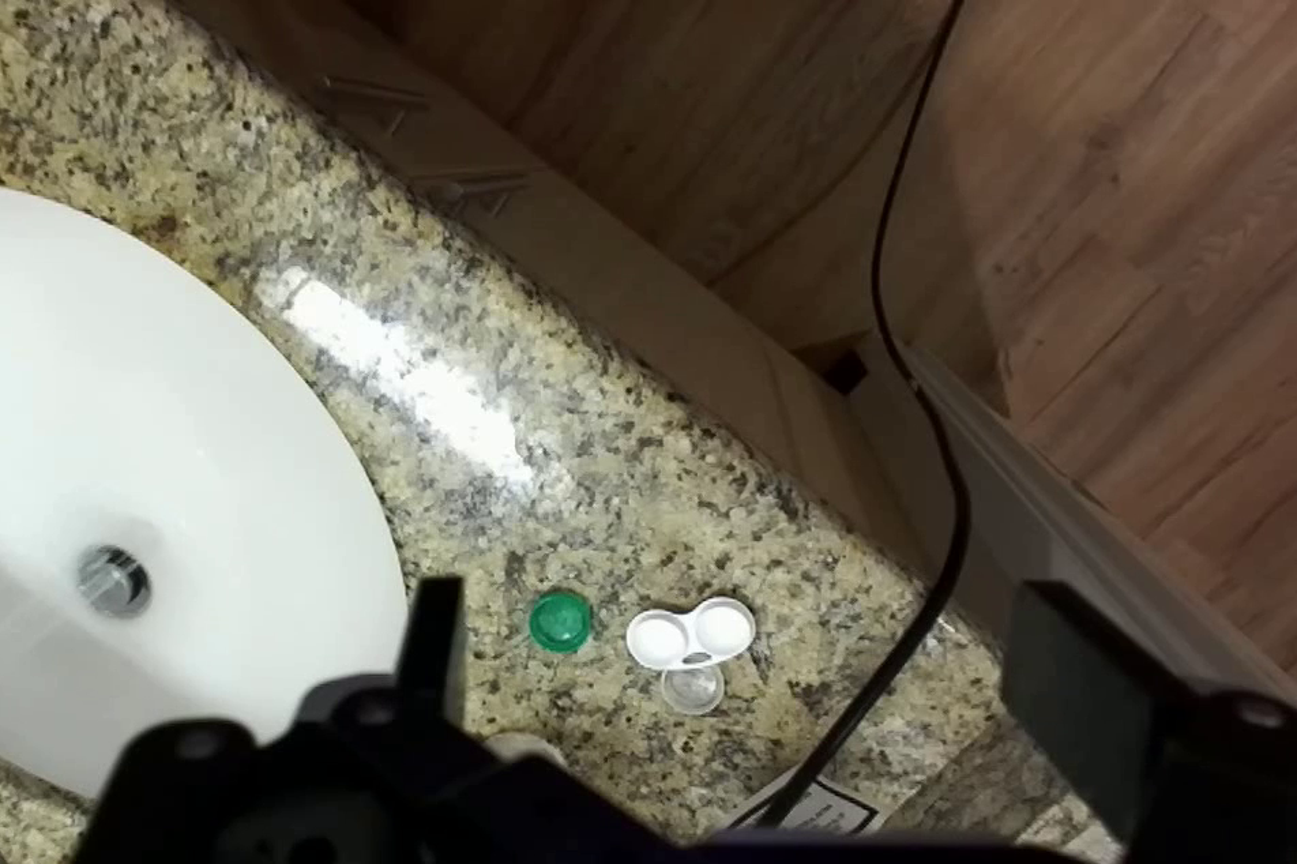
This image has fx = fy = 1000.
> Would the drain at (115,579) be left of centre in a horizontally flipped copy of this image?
No.
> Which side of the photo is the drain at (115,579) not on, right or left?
Right.
